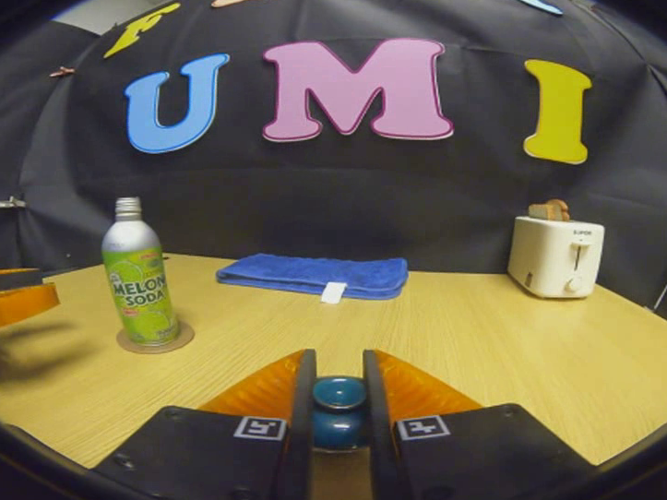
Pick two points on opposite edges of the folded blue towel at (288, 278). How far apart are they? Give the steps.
Real size ≈ 34.4 cm
Edges: (216, 276), (405, 282)
Size in pixels = √((405 − 216)² + (282 − 276)²) = 189 px
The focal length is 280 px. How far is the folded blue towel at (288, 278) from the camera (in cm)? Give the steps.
Distance = focal length × real size / size in pixels = 280 × 34.4 / 189 = 51.0 cm
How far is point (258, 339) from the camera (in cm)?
29.2
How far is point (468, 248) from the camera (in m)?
0.550
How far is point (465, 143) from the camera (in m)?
0.451
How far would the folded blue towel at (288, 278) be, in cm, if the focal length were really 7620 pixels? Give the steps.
Distance = focal length × real size / size in pixels = 7620 × 34.4 / 189 = 1386.9 cm
